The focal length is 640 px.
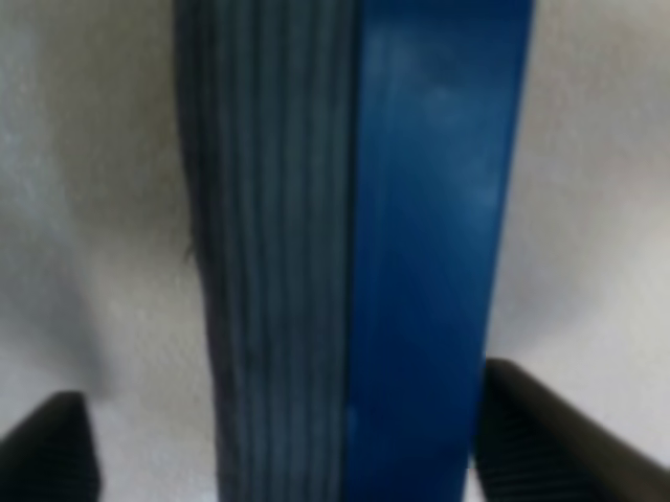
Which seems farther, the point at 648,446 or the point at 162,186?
the point at 648,446

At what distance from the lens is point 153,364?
0.410 feet

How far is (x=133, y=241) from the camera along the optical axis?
4.47 inches

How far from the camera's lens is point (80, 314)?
0.392 ft

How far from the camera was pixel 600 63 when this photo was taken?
0.343 feet

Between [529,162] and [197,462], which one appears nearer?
[529,162]

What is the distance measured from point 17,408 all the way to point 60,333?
0.070 ft

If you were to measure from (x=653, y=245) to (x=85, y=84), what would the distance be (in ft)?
0.34

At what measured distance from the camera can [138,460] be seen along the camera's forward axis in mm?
136

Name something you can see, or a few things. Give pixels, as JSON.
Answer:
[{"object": "eraser", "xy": [418, 231]}]

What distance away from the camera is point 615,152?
111mm

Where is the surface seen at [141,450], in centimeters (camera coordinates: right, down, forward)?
(-4.1, 3.9, 13.4)

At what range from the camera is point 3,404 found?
128mm

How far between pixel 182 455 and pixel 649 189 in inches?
4.12

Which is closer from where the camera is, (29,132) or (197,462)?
(29,132)

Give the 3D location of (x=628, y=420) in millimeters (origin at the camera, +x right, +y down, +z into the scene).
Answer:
(61, 33, 139)

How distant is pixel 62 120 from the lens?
0.340 feet
